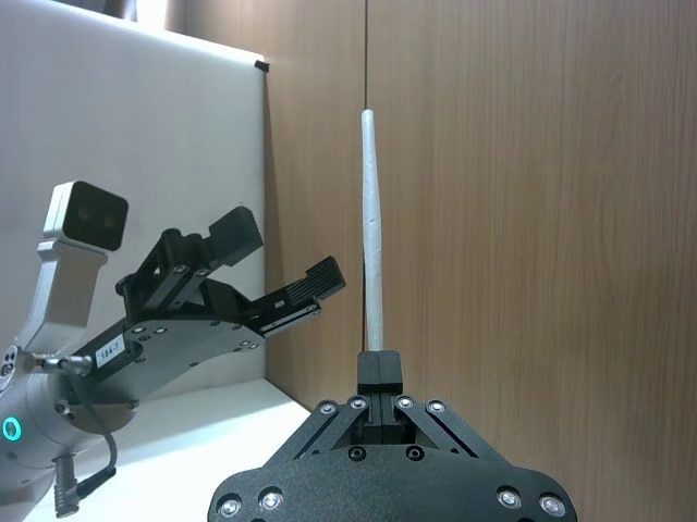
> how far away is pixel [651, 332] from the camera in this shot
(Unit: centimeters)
approximately 32.3 centimeters
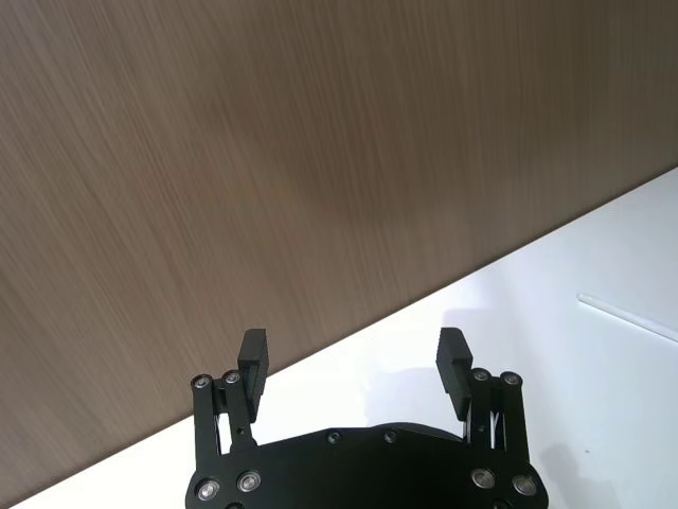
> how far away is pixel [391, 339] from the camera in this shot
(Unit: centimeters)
approximately 41.7 centimeters
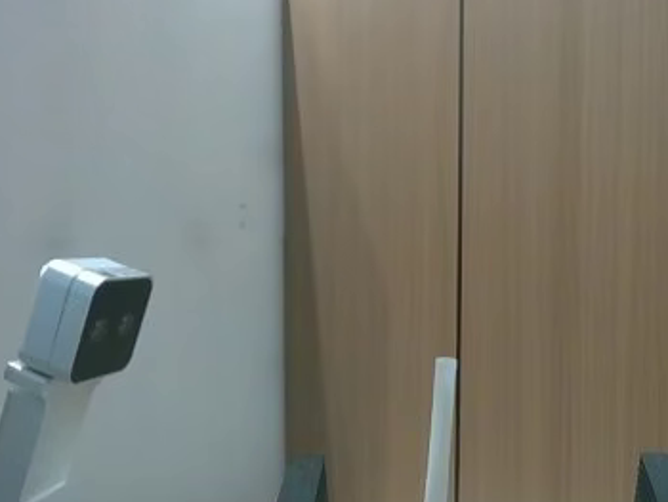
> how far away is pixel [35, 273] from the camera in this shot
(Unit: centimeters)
approximately 78.7 centimeters
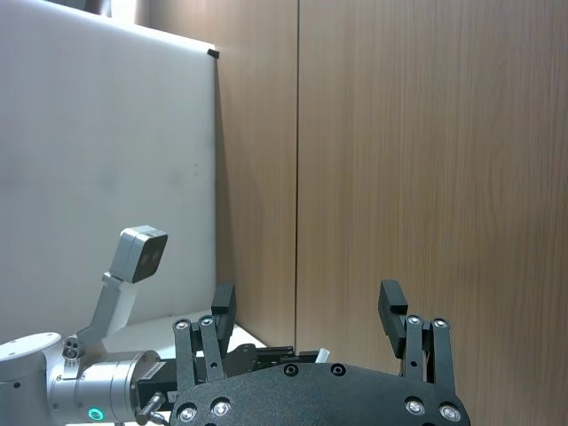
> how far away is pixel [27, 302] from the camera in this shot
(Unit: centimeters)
approximately 68.7 centimeters
